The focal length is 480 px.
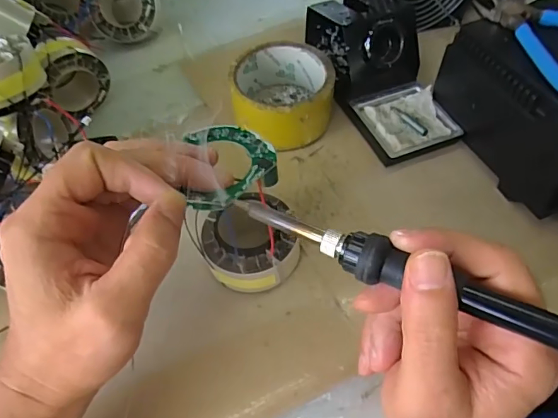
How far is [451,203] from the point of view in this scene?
363mm

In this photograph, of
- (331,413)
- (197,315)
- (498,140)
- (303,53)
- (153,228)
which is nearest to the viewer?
(153,228)

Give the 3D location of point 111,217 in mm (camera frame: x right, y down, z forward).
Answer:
(-86, 4, 250)

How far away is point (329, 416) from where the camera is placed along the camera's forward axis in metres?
0.28

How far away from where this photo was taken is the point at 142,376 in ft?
0.97

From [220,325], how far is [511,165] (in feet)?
0.79

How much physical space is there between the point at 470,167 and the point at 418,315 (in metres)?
0.23

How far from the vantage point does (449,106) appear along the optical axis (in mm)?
394

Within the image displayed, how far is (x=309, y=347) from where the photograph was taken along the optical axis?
30.8 centimetres

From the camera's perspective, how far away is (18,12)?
37.0 centimetres

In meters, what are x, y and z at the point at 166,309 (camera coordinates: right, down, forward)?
(-0.077, 0.069, 0.330)

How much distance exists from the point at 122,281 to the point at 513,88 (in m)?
0.28

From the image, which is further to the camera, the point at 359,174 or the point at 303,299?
the point at 359,174

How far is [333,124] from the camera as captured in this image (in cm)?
41.7

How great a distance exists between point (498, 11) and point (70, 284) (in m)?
0.34

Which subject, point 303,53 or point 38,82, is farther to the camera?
point 303,53

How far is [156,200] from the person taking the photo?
0.23 meters

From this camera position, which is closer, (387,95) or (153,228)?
(153,228)

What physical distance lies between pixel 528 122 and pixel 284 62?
208 millimetres

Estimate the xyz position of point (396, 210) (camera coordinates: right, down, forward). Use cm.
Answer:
(8.9, 0.1, 36.3)

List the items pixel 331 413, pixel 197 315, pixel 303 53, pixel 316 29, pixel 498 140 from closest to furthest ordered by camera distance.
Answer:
1. pixel 331 413
2. pixel 197 315
3. pixel 498 140
4. pixel 303 53
5. pixel 316 29

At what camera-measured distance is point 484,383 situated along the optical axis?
0.20 m
